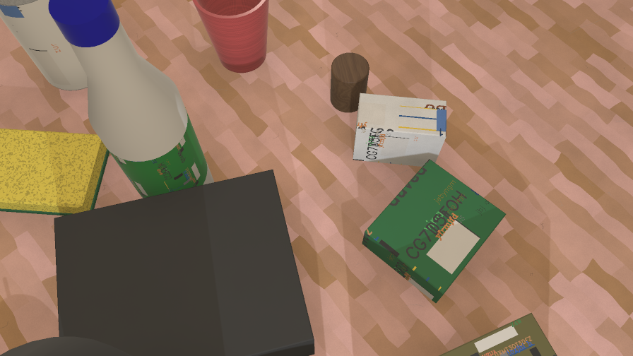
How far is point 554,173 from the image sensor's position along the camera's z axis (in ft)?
1.609

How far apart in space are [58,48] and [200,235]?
22.3 centimetres

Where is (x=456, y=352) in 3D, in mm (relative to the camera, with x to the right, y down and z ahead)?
(90, 113, 353)

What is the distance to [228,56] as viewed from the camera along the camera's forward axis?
0.514 m

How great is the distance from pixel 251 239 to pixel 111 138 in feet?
0.386

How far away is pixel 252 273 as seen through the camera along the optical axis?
0.381 meters

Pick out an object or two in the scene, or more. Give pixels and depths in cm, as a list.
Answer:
- cylinder [348, 81]: 47.6 cm
- bottle [131, 102]: 32.6 cm
- box [399, 129]: 44.5 cm

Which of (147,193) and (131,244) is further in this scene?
(147,193)

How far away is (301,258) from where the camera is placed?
0.456 meters

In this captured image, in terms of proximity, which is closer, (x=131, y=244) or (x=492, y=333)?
(x=492, y=333)

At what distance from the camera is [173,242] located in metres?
0.391

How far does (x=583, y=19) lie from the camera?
569 millimetres

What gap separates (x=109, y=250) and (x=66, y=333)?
0.199 ft

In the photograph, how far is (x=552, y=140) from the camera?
0.505m

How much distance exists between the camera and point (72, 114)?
51.9 cm

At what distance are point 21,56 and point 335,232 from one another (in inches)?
14.33

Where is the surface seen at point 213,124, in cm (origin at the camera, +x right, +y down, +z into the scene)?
(-9.7, -5.0, 51.4)

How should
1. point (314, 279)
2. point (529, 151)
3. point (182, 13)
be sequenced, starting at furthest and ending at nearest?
point (182, 13) > point (529, 151) > point (314, 279)
